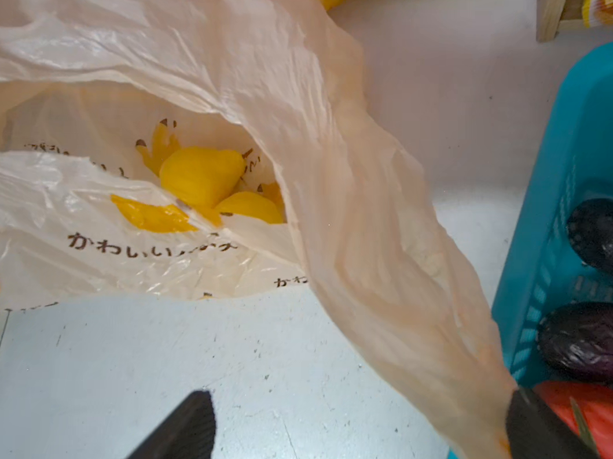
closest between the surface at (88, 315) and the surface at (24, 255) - The surface at (24, 255).
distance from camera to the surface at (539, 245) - 16 centimeters.
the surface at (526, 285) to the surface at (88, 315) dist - 38 centimeters.
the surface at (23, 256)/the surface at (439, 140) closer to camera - The surface at (23, 256).
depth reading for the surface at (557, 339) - 21 centimeters.
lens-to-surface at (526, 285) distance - 16 centimeters.
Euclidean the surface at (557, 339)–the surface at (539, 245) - 8 centimeters.
